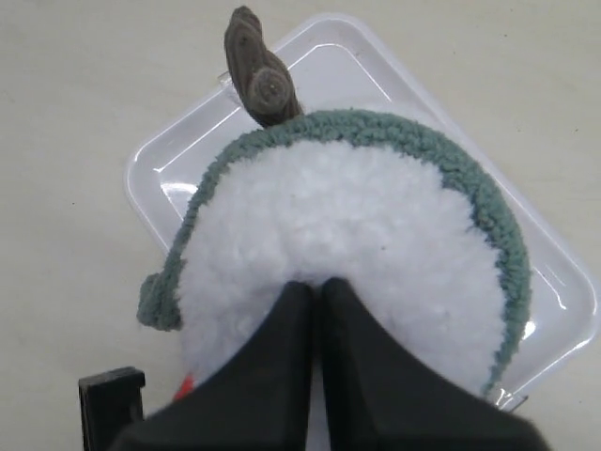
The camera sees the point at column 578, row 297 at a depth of 27.6 centimeters.
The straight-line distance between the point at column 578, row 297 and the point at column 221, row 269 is 24.1 centimeters.
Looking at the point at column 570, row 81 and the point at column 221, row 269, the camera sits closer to the point at column 221, row 269.
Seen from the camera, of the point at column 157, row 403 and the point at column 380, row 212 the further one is the point at column 157, row 403.
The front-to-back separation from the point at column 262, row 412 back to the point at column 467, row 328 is 6.1 centimeters.
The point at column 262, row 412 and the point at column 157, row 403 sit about 26.1 centimeters from each other.
